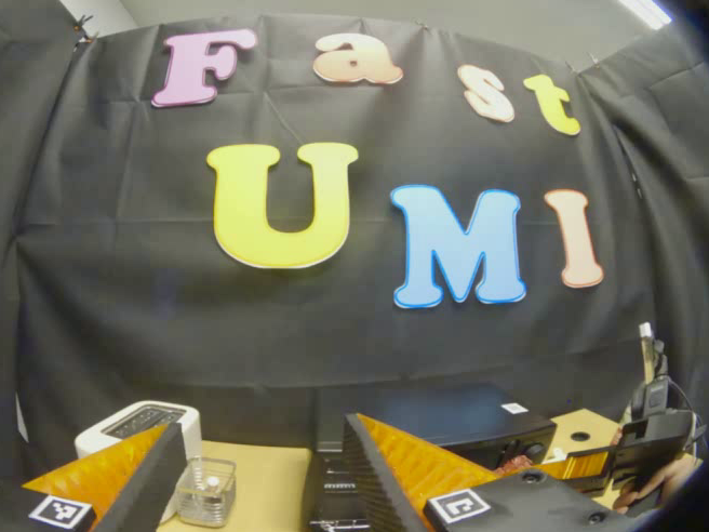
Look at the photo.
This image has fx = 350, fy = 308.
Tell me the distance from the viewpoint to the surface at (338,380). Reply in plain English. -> Its depth is about 72.9 cm.
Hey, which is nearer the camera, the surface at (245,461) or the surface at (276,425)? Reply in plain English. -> The surface at (245,461), it seems.
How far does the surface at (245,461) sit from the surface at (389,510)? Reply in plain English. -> Around 67.0 cm.
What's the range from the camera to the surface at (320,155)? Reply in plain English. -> The camera is 78.5 cm from the surface at (320,155).
